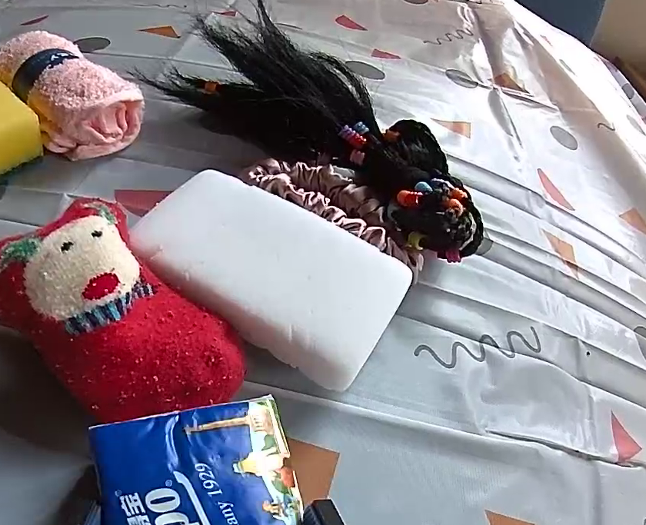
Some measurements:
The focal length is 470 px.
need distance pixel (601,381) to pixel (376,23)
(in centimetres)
38.8
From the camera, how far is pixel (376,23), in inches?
17.5
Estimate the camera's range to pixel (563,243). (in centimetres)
27.2
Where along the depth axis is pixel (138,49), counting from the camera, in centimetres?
30.2
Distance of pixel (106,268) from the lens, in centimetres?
12.5
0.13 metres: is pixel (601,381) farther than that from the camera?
yep
